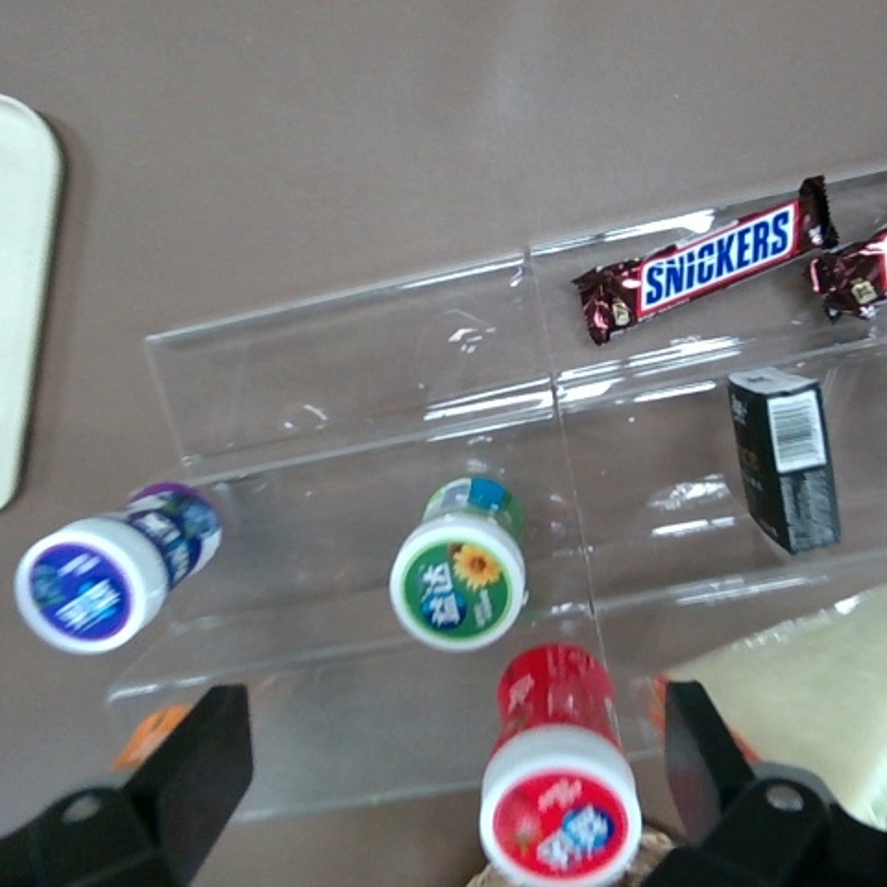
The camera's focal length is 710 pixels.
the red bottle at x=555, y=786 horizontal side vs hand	right
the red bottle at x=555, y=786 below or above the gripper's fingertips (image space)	below
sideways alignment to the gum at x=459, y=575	1.1 cm left
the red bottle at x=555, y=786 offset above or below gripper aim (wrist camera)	6.9 cm down
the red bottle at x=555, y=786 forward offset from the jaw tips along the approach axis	7.0 cm
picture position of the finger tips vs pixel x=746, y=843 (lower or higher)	higher
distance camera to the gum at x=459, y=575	28.6 cm
